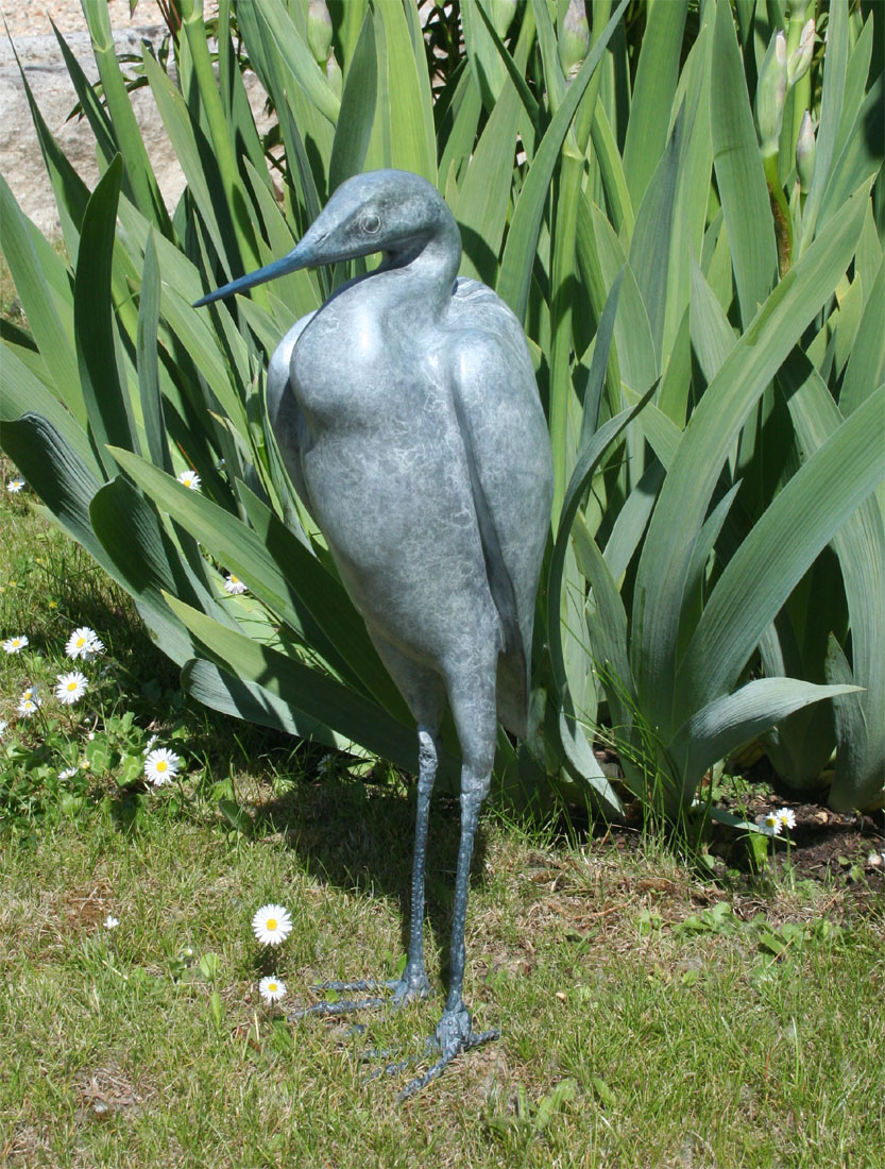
### Could you check which is nearer to the camera, point (483, 560) or point (218, 892)?
Point (483, 560).

### What's the camera's distance to the bronze heron sculpture? No need to be exact.
About 92 centimeters.

### Can you tell how far the strap-shaped leaf at pixel (713, 451) is from the camera? No need to be exact.
About 106 centimeters.

### does point (299, 689) sit closer to the lens than point (460, 474) does
Nope.

### How far are the bronze heron sculpture at pixel (422, 500) and the strap-shaped leaf at pixel (713, 451) from each other? No need to be exact.
About 23 centimeters.

